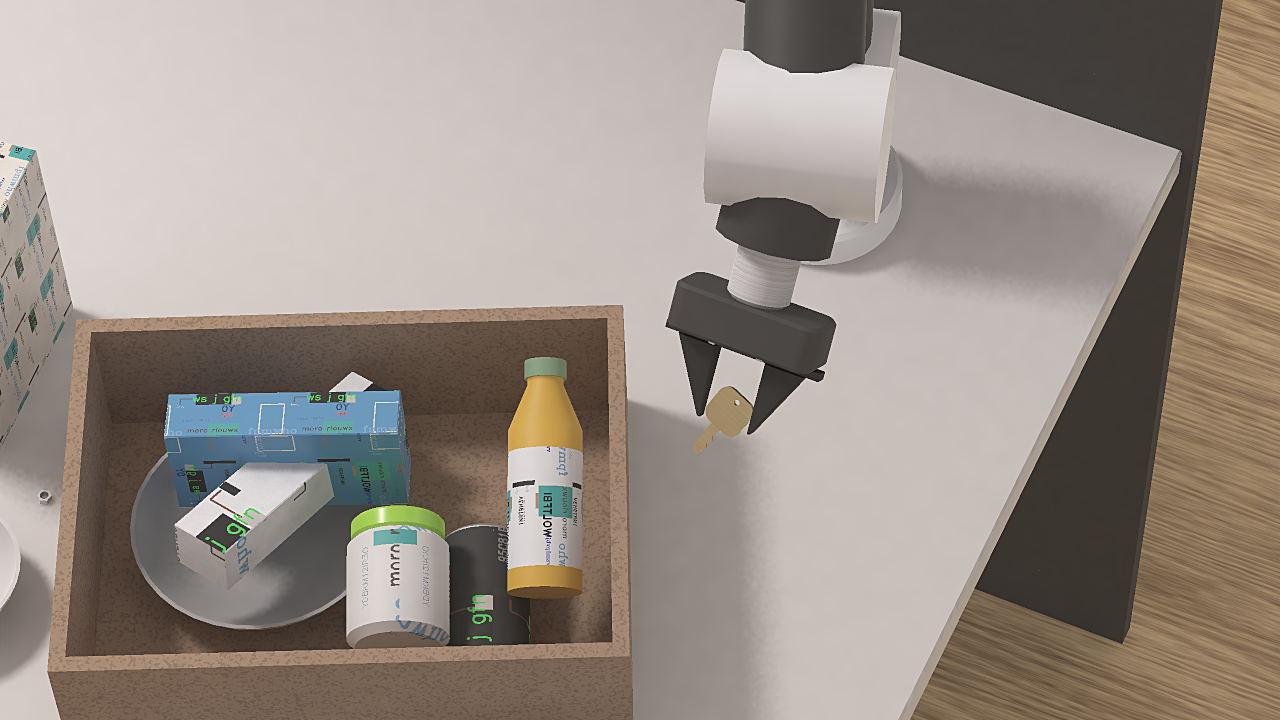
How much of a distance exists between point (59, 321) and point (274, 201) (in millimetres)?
200

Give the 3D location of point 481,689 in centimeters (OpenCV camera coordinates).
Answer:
(-11.0, 22.9, 272.6)

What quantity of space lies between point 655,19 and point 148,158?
1.394 ft

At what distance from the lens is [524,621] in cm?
279.3

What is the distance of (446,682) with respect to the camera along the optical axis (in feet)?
8.915

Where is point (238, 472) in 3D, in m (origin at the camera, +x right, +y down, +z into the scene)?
(-0.287, 0.081, 2.812)

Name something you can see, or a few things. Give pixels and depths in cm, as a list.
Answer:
- box (291, 435): 279.5 cm
- bottle (545, 488): 277.0 cm

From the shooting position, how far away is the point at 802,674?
282.1 cm

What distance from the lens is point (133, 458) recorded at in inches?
115.79

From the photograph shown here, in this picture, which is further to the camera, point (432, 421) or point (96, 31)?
point (96, 31)

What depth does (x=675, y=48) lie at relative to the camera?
316.7 centimetres

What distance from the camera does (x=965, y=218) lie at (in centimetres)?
305.9

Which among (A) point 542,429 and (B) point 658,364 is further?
(B) point 658,364

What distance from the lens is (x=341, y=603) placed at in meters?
2.862

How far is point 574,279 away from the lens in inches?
119.42

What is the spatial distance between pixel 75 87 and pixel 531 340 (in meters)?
0.507

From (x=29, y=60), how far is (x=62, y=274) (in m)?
0.264
